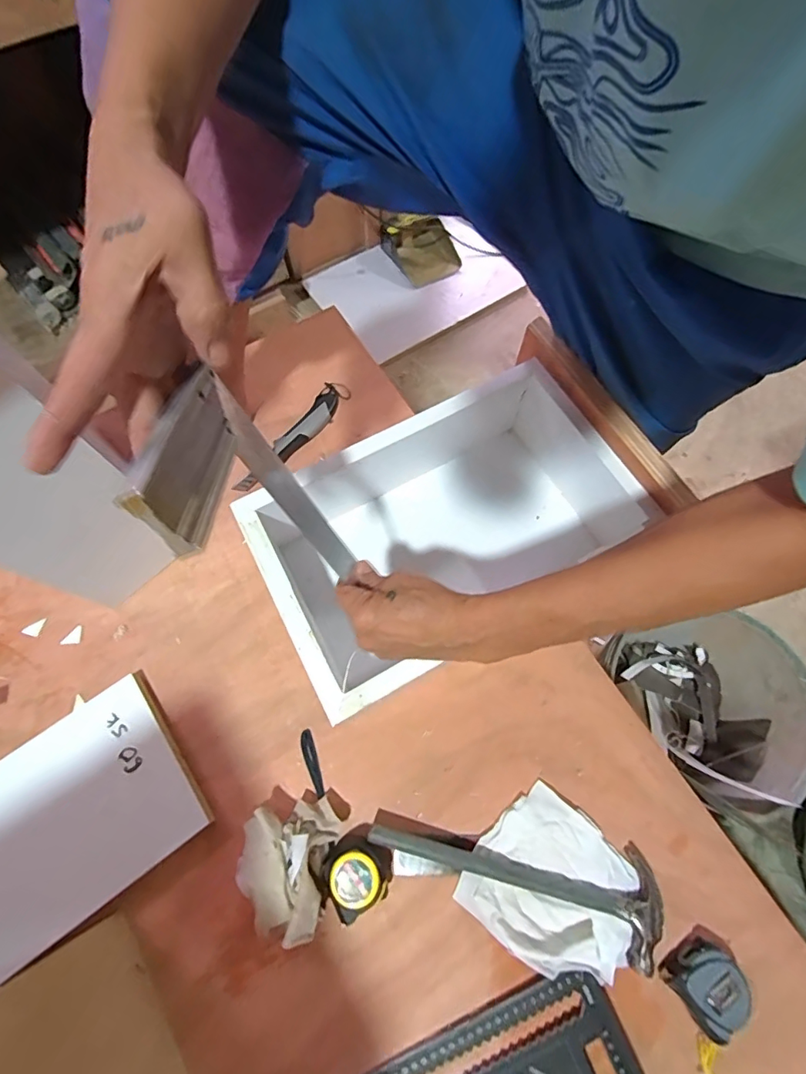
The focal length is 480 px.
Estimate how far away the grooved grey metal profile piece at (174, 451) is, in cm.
26.4
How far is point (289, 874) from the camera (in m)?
0.471
